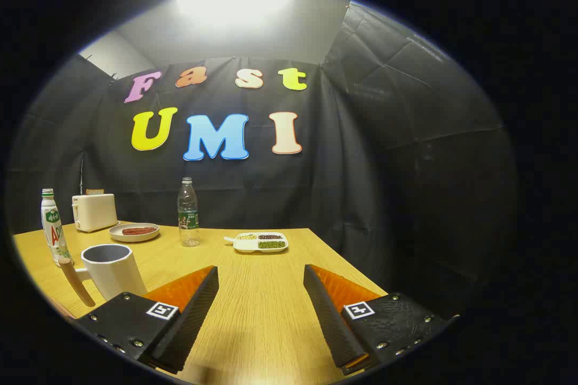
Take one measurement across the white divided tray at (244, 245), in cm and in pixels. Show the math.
Real span ≈ 15.0 cm
Edge pixels: (233, 243), (287, 242)
Apparent span = √((287 − 233)² + (243 − 242)²) = 54 px
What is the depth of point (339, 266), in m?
0.330
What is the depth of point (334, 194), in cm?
81.0
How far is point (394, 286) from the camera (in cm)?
48.4
